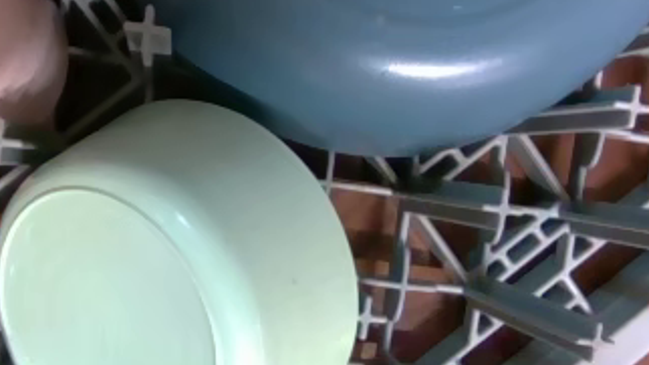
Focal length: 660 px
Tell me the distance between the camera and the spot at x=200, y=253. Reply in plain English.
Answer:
About 16.2 cm from the camera.
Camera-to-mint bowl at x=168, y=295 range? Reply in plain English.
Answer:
Somewhere near 16.6 cm.
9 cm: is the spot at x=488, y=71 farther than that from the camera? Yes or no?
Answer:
yes
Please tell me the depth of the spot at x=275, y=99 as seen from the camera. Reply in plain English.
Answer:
Somewhere near 20.3 cm.
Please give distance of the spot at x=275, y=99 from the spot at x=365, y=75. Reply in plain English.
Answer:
It's about 2.8 cm.
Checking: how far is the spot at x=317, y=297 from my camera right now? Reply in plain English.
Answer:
Looks like 18.1 cm.
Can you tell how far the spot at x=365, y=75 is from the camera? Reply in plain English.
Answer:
It's 19.8 cm away.
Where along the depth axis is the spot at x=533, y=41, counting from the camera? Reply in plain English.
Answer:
Approximately 20.7 cm.
